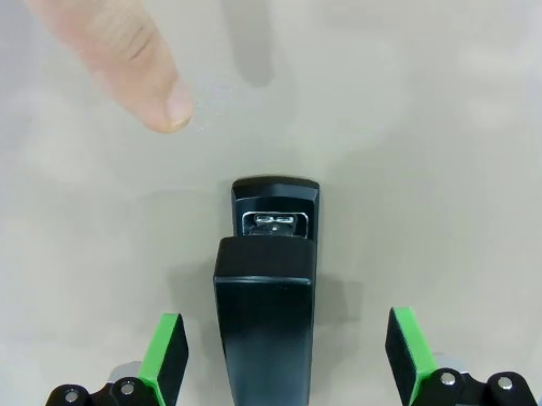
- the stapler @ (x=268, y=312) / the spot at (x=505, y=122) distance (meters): 0.11
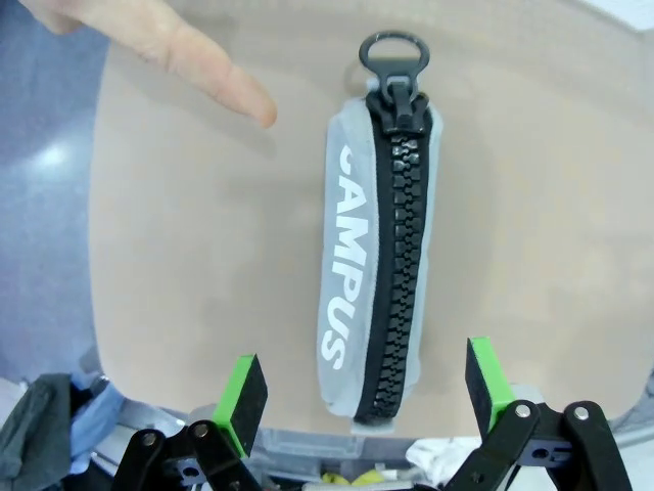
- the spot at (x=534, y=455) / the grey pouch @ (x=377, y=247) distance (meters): 0.12
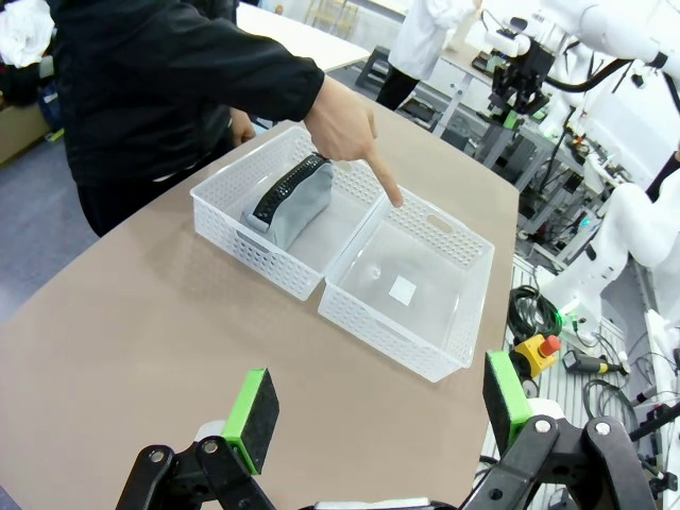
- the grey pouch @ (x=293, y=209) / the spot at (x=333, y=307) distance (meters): 0.16
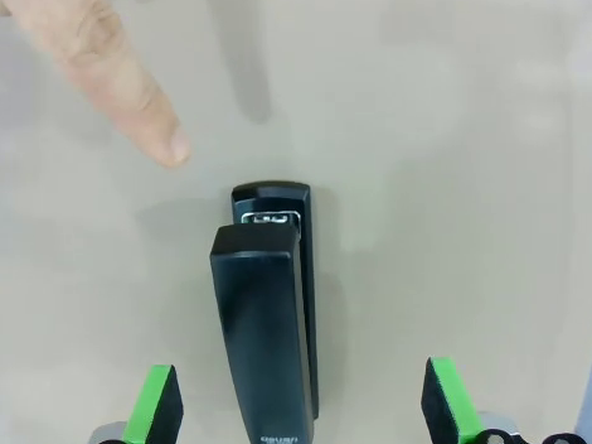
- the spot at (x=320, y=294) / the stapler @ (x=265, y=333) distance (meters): 0.05
